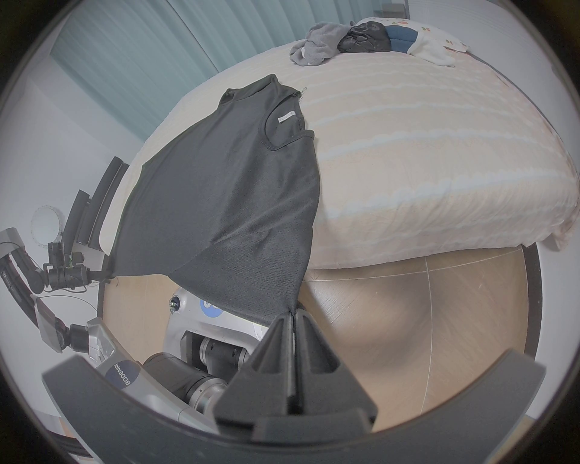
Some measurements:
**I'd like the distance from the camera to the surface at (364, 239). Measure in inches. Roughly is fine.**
The depth is 8 in.

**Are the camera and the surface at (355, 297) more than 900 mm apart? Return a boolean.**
False

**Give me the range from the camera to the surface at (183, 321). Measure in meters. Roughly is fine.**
I'd say 0.36 m.

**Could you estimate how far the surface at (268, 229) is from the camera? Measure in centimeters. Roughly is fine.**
It's about 15 cm away.

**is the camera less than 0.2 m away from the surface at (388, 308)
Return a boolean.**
False

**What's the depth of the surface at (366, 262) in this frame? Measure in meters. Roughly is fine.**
0.28 m.

